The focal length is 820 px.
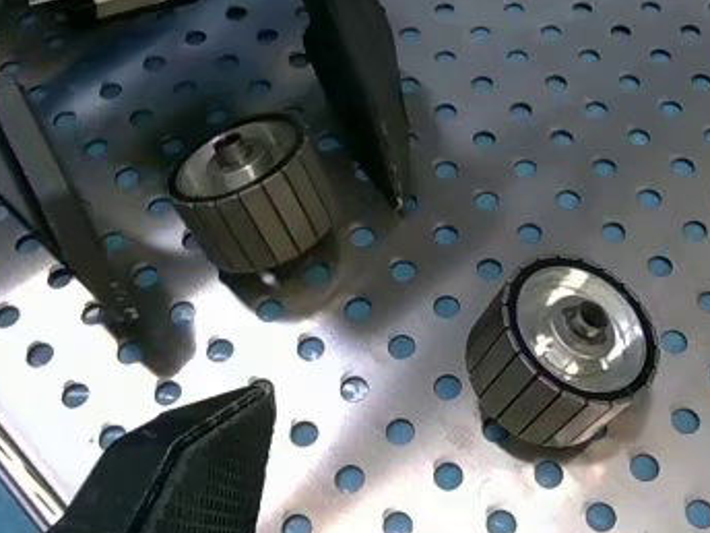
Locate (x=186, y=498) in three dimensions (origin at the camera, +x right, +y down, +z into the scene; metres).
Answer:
(-0.015, 0.022, 0.077)

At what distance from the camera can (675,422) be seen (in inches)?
6.87

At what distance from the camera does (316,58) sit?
0.730 ft

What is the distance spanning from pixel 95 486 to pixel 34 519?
0.360 ft

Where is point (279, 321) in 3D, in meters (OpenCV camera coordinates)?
(-0.017, 0.013, 0.196)

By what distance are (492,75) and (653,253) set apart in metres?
0.072

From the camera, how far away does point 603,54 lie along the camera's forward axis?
235mm

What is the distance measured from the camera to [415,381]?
0.607ft

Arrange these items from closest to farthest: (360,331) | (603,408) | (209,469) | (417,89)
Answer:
(209,469) → (603,408) → (360,331) → (417,89)

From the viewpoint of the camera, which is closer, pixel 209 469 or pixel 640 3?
pixel 209 469

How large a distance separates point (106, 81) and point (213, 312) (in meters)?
0.086

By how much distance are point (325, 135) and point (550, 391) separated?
10.3 cm

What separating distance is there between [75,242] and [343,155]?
7.8cm

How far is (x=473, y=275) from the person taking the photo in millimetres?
199

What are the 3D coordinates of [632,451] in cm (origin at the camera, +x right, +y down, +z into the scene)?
(6.1, 4.1, 17.1)

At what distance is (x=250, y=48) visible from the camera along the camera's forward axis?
0.809 feet

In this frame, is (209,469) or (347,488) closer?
(209,469)

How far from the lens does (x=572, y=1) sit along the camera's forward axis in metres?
0.249

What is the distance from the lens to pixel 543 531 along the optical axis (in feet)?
0.536

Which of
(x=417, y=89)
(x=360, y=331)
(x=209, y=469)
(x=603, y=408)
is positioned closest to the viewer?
(x=209, y=469)

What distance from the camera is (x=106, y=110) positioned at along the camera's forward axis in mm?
237

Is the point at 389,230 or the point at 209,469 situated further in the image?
the point at 389,230

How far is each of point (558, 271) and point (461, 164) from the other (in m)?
0.057
